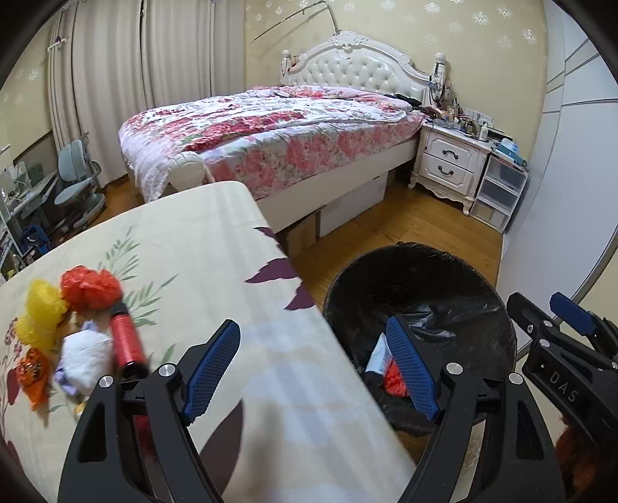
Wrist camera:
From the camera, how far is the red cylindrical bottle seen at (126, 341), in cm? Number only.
13
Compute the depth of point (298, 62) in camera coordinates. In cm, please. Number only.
208
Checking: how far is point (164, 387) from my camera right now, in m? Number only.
0.06
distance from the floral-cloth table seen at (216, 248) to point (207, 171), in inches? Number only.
16
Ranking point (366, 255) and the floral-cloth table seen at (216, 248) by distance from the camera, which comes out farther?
point (366, 255)
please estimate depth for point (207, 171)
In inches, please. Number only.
21
